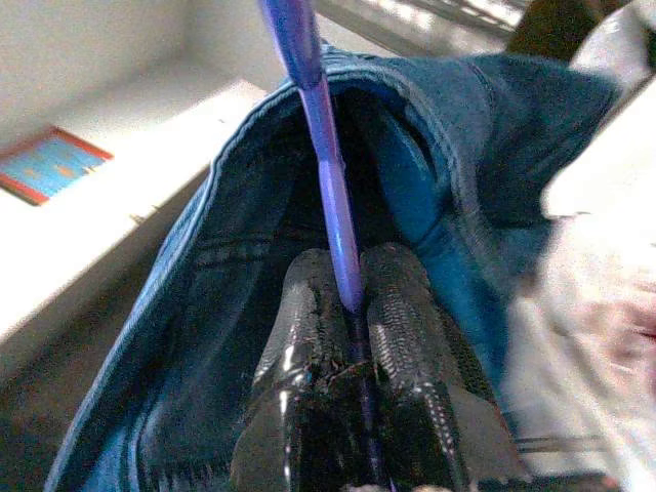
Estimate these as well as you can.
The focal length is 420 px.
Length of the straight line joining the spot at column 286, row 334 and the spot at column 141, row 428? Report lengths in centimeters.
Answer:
Between the spot at column 286, row 334 and the spot at column 141, row 428, the distance is 6.5 cm.
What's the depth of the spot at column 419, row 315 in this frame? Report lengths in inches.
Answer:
The range from the camera to the spot at column 419, row 315 is 2.6 in.
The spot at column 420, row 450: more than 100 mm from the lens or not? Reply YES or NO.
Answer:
NO
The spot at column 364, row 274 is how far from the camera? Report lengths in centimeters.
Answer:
The range from the camera to the spot at column 364, row 274 is 8.1 cm.
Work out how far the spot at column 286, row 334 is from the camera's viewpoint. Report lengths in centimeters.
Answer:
The distance between the lens and the spot at column 286, row 334 is 6.6 cm.
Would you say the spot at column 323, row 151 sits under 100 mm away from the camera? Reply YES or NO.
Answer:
YES
